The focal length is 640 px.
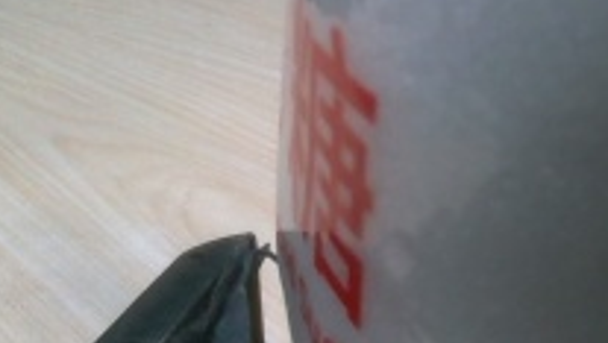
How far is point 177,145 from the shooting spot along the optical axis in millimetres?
306

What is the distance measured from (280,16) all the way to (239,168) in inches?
8.72

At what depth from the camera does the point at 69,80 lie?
0.383m

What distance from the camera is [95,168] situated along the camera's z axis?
0.292m

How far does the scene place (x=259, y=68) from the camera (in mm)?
386

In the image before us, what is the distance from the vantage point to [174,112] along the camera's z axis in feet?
1.114

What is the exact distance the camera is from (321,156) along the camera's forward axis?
5.5 centimetres

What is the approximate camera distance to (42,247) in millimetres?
242

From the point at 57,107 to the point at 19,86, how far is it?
0.043 meters

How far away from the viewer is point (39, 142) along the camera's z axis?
0.319 m

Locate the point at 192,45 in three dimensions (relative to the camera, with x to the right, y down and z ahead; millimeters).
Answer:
(-68, -78, 427)

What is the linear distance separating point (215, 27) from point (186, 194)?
0.218m

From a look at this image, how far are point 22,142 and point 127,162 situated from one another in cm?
6.0

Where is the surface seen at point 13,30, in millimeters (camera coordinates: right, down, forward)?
(-188, -91, 466)

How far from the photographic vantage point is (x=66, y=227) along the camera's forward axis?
0.826 feet

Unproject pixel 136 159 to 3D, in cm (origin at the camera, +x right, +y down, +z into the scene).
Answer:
(-7.1, -0.4, 29.5)

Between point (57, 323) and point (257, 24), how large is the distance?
296mm
